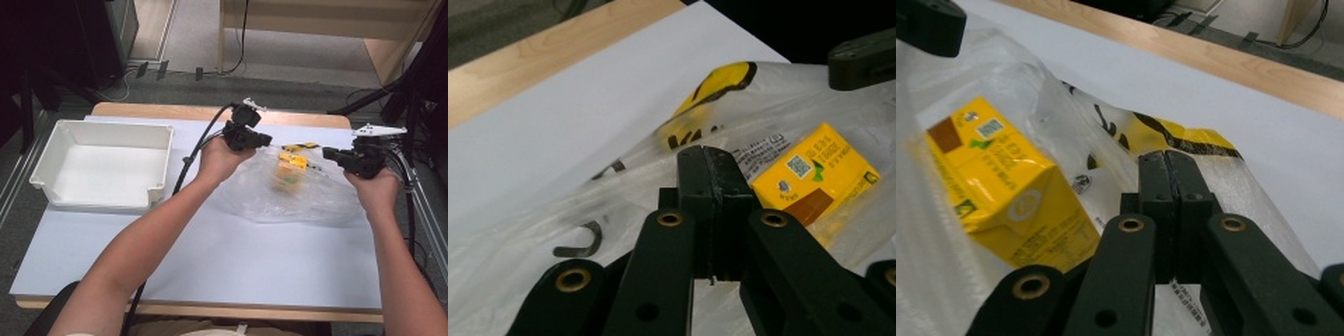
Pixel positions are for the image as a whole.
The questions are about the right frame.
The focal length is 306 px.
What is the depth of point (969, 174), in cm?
11.7
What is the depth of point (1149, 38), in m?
0.388
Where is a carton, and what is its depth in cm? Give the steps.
Pixel: (997, 189)
Endpoints: (962, 223), (1054, 162)
Size in the image = sqrt((1054 - 962)^2 + (223 - 162)^2) = 110 px
Physical size ≈ 3.8 cm
Distance from the camera = focal length * physical size / size in the image = 306 * 3.8 / 110 = 10.6 cm
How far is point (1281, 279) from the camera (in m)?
0.055
